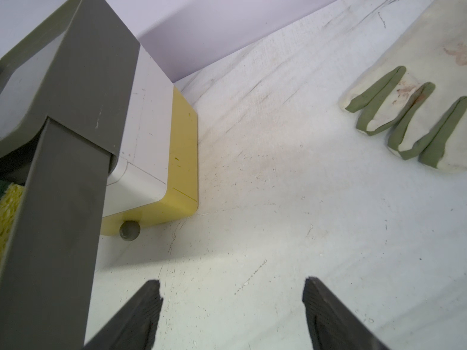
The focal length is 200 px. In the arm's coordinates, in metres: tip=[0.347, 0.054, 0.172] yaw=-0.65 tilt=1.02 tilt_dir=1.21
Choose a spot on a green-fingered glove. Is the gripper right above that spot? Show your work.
Green-fingered glove: pixel (441, 86)
Going straight down, the gripper lands at: (291, 291)
Offset right in the picture: about 0.196 m
Offset up in the picture: about 0.193 m
Picture right, in the arm's axes = (cos(yaw), sin(yaw)) = (cos(-0.65), sin(-0.65)) = (0.796, -0.605)
Picture up, in the arm's axes = (-sin(yaw), cos(yaw)) = (0.605, 0.796)
Move = offset right * picture right + offset up * picture up = 0.196 * (0.796, -0.605) + 0.193 * (0.605, 0.796) = (0.273, 0.035) m
Goal = tip + move = (0.347, 0.054) + (0.273, 0.035) = (0.620, 0.089) m
Distance to move = sqrt(0.273^2 + 0.035^2) = 0.275 m
Lined up (within 0.02 m)? 0.275 >= 0.02, so no
